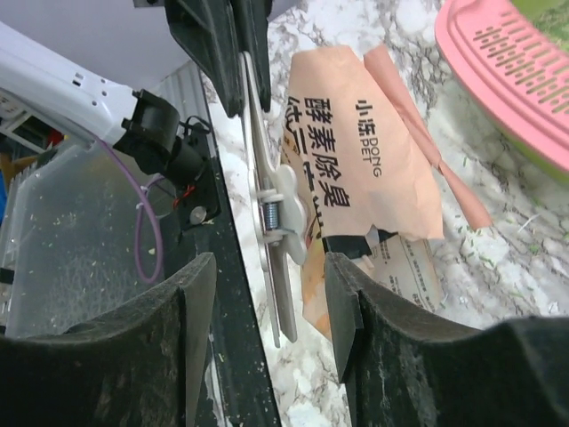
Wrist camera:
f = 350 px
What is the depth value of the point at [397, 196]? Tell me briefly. In this image, the depth of the point at [397, 196] is roughly 0.268 meters.
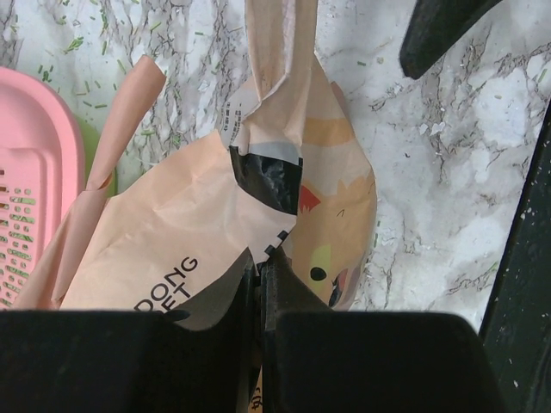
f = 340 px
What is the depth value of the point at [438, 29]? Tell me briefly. In this image, the depth of the point at [438, 29] is roughly 0.091 meters.
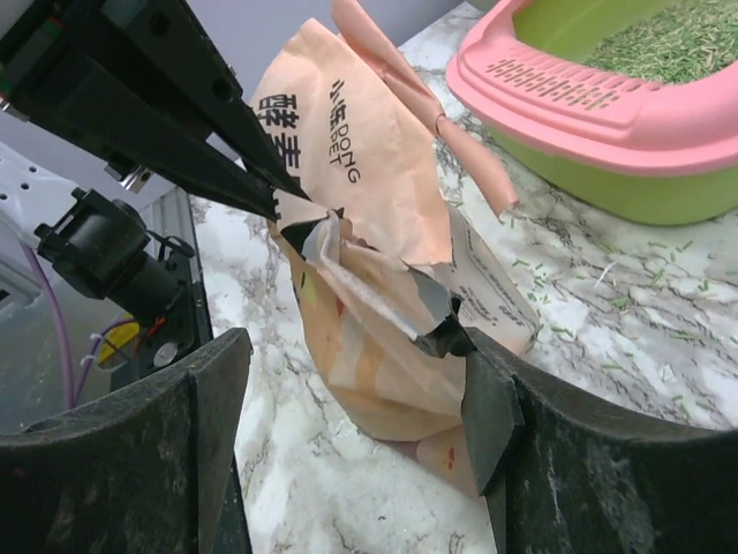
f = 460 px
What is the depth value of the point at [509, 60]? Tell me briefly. In this image, the depth of the point at [509, 60] is roughly 0.356 meters.
